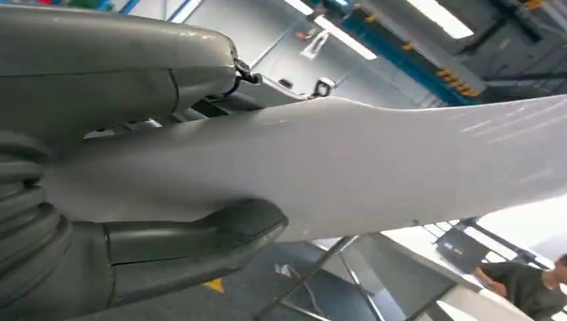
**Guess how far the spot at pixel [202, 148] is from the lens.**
4.6in

